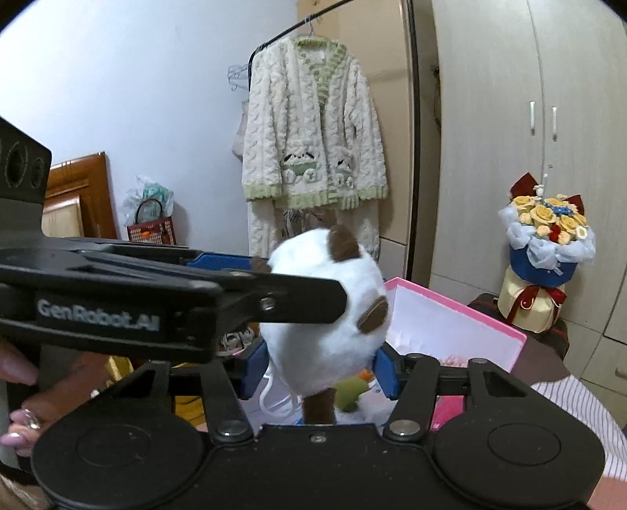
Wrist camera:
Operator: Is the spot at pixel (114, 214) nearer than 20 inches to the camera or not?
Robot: No
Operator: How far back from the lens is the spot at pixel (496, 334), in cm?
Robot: About 29.4 centimetres.
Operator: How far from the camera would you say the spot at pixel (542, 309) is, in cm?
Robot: 56.6 centimetres, roughly.
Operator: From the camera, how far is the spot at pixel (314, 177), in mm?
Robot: That's 933 millimetres.
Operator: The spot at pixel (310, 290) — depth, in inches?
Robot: That's 4.4 inches.
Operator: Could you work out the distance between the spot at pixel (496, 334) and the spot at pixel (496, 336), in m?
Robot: roughly 0.002 metres
